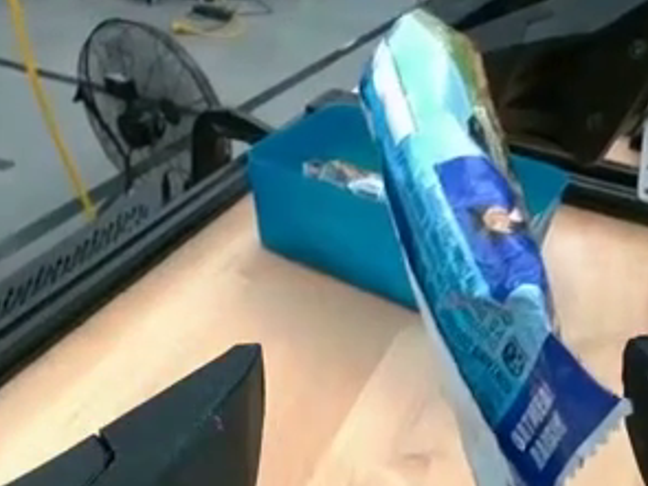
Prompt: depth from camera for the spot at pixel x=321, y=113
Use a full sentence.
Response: The spot at pixel x=321, y=113 sits 52.2 cm from the camera.

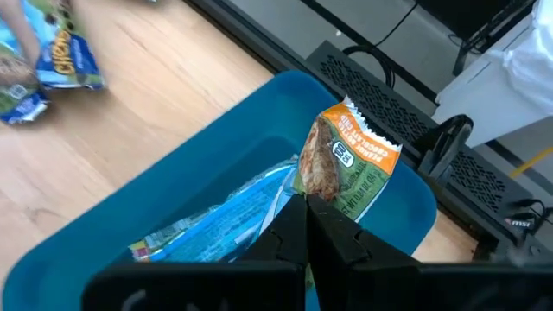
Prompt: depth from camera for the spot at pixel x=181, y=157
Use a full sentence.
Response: The spot at pixel x=181, y=157 sits 15.7 cm from the camera.

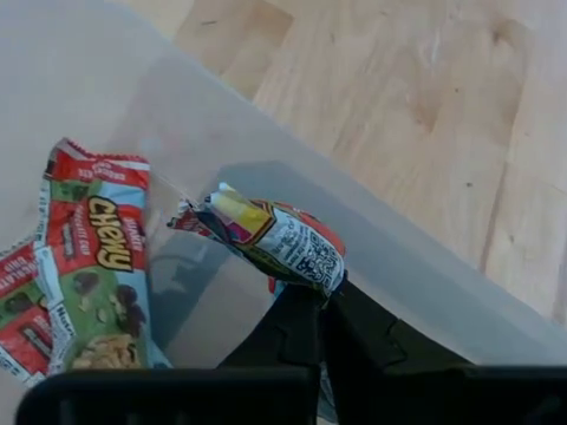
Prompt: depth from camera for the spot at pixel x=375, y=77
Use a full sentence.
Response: The spot at pixel x=375, y=77 sits 20.9 cm from the camera.

